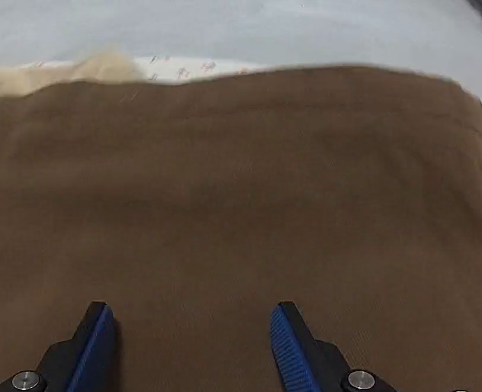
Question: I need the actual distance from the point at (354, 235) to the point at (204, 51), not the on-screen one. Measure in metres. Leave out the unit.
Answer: 0.267

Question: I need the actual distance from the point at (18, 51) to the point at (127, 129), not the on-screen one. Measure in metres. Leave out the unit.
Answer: 0.357

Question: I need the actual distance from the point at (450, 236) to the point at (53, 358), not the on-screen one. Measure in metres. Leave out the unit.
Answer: 0.145

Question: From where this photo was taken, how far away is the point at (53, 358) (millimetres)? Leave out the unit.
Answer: 75

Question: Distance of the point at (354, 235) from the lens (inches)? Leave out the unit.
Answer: 5.2

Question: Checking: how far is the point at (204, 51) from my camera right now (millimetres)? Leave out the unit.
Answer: 335

